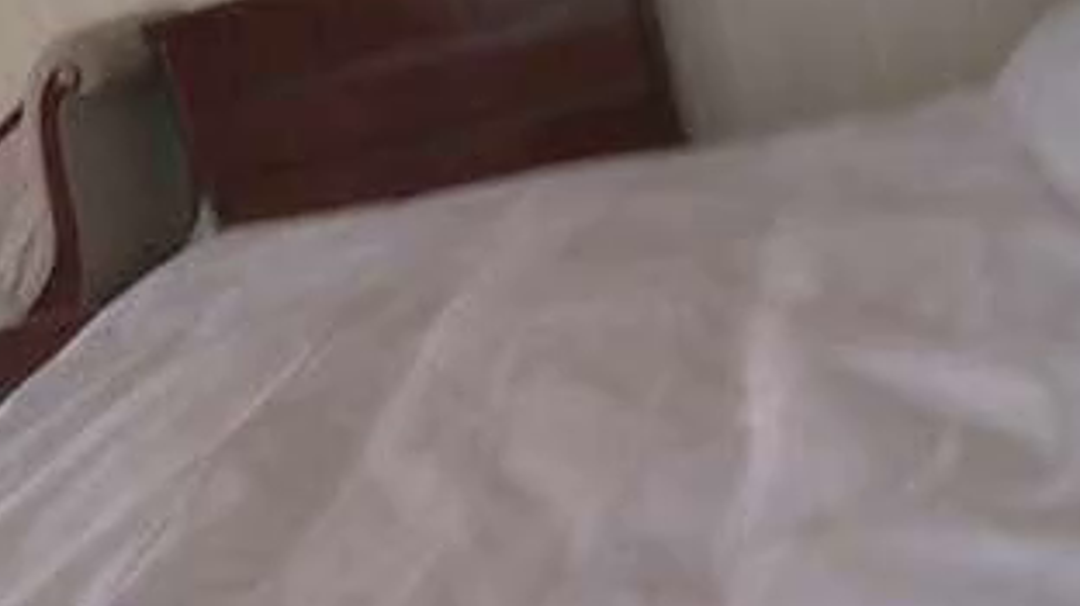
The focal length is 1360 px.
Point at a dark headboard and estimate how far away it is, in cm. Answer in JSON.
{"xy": [475, 43], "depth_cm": 296.2}
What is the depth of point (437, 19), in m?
2.953
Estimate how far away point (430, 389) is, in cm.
99.4
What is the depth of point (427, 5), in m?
2.947
